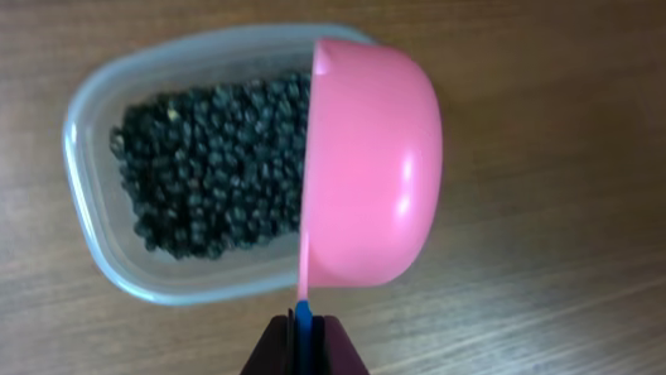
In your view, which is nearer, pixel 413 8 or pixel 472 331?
pixel 413 8

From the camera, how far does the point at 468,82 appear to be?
11.69 inches

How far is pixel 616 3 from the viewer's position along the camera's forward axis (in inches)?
12.85

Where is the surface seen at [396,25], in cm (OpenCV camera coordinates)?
(4.3, -11.0, 28.1)

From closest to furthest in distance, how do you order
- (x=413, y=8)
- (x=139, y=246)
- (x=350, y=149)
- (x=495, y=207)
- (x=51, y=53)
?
(x=350, y=149), (x=139, y=246), (x=51, y=53), (x=413, y=8), (x=495, y=207)

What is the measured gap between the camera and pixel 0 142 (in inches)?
8.72

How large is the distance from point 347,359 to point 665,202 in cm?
38.5

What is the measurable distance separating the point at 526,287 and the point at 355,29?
0.746ft

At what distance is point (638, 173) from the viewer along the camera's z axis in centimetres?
34.0

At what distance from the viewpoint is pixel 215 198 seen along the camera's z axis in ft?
0.739

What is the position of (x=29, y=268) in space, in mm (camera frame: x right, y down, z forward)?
(-179, 48, 229)

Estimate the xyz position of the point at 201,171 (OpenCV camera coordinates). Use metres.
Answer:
(-0.073, -0.009, 0.223)

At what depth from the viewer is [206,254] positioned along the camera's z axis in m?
0.218

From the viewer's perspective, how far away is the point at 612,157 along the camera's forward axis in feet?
1.091

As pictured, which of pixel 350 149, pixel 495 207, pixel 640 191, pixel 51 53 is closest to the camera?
pixel 350 149

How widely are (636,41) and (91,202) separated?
0.397m

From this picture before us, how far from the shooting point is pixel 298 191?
0.240m

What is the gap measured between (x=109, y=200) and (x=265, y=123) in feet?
0.301

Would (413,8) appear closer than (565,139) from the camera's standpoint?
Yes

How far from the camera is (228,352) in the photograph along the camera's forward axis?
0.262 metres

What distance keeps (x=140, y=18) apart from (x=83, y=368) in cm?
21.6

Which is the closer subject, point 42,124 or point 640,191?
point 42,124
